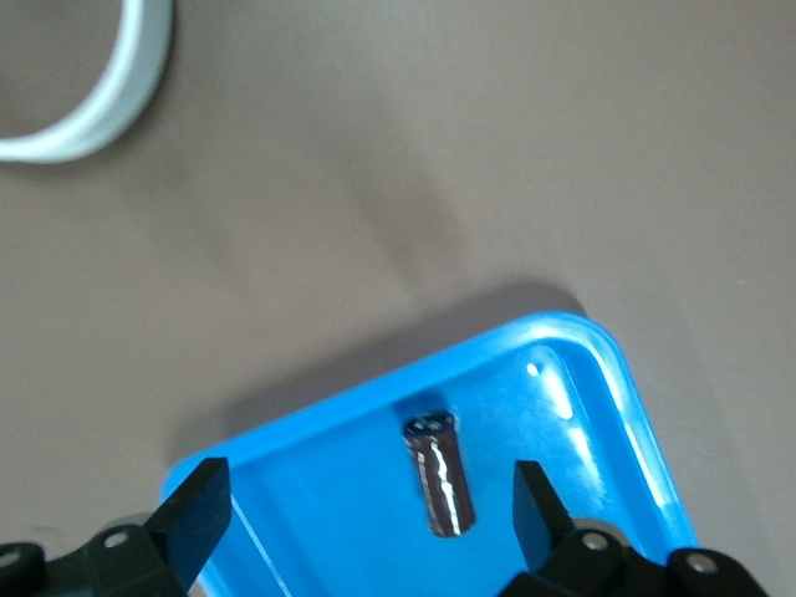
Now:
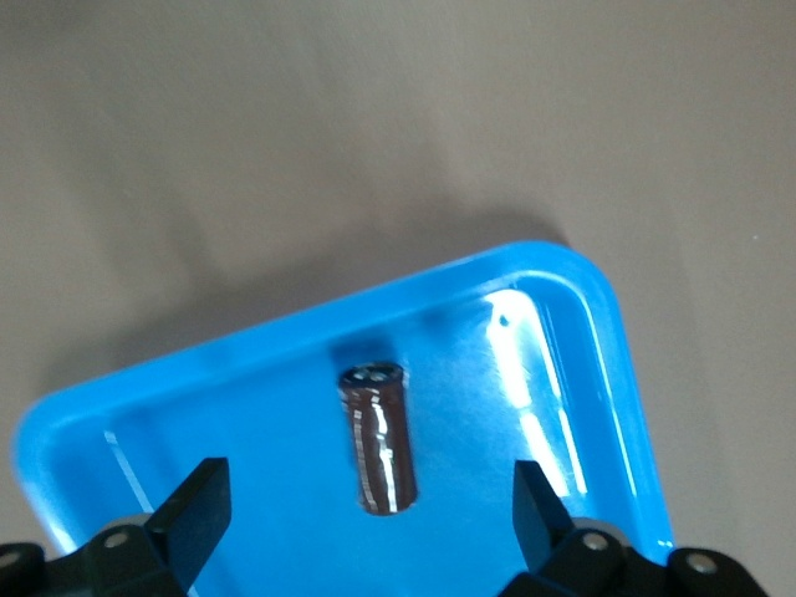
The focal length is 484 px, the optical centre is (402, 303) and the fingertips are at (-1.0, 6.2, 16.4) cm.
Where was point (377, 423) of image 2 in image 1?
[437, 463]
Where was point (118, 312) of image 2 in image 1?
[225, 388]
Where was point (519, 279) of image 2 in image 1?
[540, 339]
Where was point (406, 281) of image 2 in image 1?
[450, 354]
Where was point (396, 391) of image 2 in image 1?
[450, 435]
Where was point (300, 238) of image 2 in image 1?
[362, 321]
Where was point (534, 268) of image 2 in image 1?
[550, 330]
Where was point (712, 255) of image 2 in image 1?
[704, 299]
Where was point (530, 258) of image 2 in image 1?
[546, 323]
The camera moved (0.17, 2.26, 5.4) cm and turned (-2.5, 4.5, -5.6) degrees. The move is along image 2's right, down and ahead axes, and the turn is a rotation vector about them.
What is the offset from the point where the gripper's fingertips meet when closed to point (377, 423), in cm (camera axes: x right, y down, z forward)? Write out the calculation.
In image 1: (437, 463)
Lens distortion: small
Corrected for the turn = (437, 463) rotated by (2.5, -4.5, 5.6) degrees = (384, 440)
Shift in y = 440 - 423 = 17 px
Pixels from centre = 440 - 303 = 137 px
Depth = (focal length × move down - pixels from centre × move ahead) / shift = (484 × 2.26 - 137 × 5.4) / 17 = (1093.84 - 739.8) / 17 = 354.04 / 17 = 20.8 cm
Right of the camera = (x - centre x) × depth / focal length = (377 - 402) × 20.8 / 484 = -1.1 cm
Down from the camera = (y - centre y) × depth / focal length = (423 - 303) × 20.8 / 484 = 5.2 cm
From the fingertips = (right, down, depth) - fingertips = (-1.1, 5.2, 20.8) - (-1.0, 6.2, 16.4) = (-0.1, -1.0, 4.4) cm
Is that point where the fingertips would close? no
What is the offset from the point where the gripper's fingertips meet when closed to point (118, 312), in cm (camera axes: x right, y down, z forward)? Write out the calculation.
In image 1: (225, 388)
Lens distortion: small
Corrected for the turn = (225, 388) rotated by (2.5, -4.5, 5.6) degrees = (175, 349)
Shift in x = 175 - 118 = 57 px
Pixels from centre = 175 - 402 = -227 px
Depth = (focal length × move right - pixels from centre × move ahead) / shift = (484 × 0.17 - (-227) × 5.4) / 57 = (82.28 - (-1225.8)) / 57 = 1308.08 / 57 = 22.9 cm
Right of the camera = (x - centre x) × depth / focal length = (118 - 402) × 22.9 / 484 = -13.4 cm
Down from the camera = (y - centre y) × depth / focal length = (312 - 303) × 22.9 / 484 = 0.4 cm
From the fingertips = (right, down, depth) - fingertips = (-13.4, 0.4, 22.9) - (-1.0, 6.2, 16.4) = (-12.4, -5.8, 6.5) cm
Is that point where the fingertips would close? no
